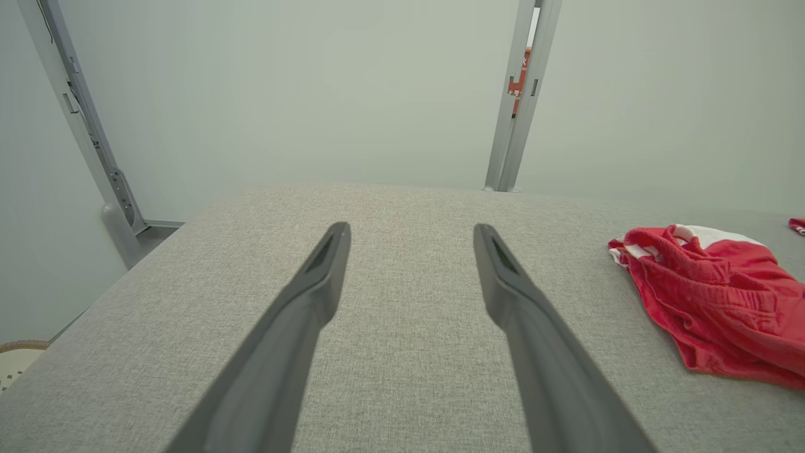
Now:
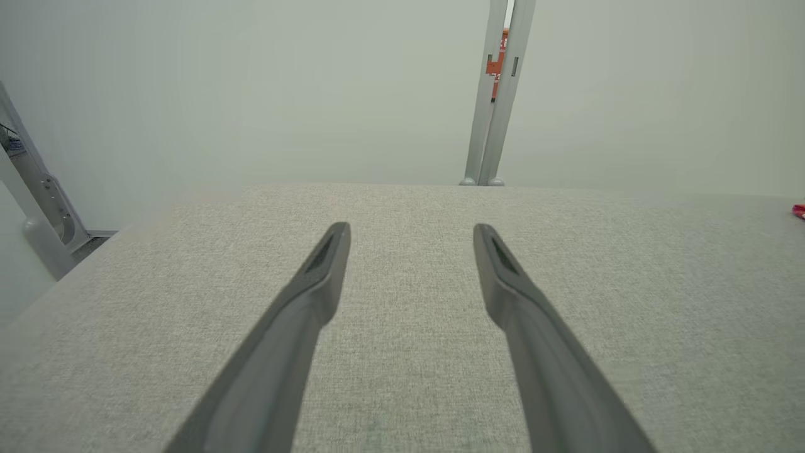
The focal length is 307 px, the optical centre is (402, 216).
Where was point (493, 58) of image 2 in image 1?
[514, 79]
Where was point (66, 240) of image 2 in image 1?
[131, 225]
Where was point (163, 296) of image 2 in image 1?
[248, 258]
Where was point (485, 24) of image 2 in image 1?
[508, 50]
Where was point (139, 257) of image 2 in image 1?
[223, 231]
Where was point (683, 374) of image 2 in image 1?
[655, 335]
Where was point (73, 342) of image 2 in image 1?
[184, 287]
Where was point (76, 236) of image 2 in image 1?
[135, 224]
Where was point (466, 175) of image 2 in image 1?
[486, 185]
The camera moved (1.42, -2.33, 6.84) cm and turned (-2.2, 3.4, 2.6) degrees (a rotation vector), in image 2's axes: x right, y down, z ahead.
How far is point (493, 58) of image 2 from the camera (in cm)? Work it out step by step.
Match in image 1: (514, 79)
Lens distortion: small
With the camera's turn undone = (514, 79) rotated by (2.2, -3.4, -2.6) degrees = (489, 63)
Shift in y = 63 − 58 = 5 px, too small to triangulate
Depth ≈ 58.9 cm
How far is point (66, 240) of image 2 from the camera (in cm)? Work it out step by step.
Match in image 1: (131, 225)
Lens distortion: too large to triangulate
Depth ≈ 71.7 cm
